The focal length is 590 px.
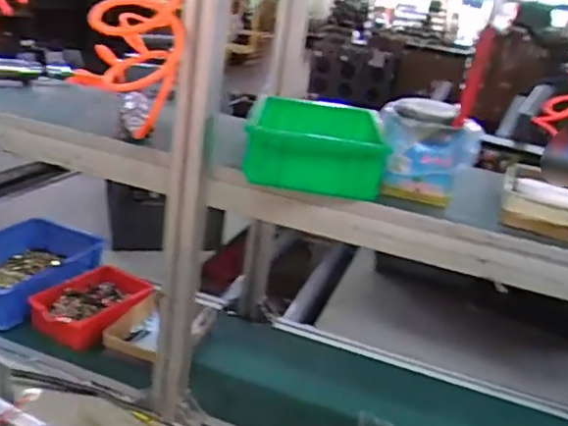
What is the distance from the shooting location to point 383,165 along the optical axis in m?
0.74

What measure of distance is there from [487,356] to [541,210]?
0.91 m

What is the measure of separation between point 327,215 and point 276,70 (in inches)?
15.78

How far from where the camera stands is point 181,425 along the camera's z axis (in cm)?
87.2

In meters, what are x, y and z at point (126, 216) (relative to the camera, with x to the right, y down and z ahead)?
(-0.366, 0.008, 1.357)

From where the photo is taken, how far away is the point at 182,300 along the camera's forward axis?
823mm

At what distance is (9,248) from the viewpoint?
1256mm

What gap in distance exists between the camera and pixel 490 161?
126.6 centimetres

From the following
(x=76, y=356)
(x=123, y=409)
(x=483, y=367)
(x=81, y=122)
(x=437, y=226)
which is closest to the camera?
(x=437, y=226)

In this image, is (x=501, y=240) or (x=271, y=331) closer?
(x=501, y=240)

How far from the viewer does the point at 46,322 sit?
101.8cm

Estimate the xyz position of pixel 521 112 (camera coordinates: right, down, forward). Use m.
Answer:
(0.470, -0.199, 1.183)

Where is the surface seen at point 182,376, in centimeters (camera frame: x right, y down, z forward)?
(-15.0, 24.2, 87.2)

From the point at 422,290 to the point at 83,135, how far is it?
3.256 ft

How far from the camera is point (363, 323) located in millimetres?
1651

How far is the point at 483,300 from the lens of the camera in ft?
4.68

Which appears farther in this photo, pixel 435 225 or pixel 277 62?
pixel 277 62

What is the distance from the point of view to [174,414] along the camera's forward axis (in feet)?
2.87

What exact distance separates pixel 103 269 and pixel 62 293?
0.400 feet

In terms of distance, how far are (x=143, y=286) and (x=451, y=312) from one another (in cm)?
79.6

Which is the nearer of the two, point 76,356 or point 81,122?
point 76,356

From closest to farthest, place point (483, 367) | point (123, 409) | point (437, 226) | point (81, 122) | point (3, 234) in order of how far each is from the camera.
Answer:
point (437, 226) < point (123, 409) < point (81, 122) < point (3, 234) < point (483, 367)

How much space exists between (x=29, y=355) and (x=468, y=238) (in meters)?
0.72
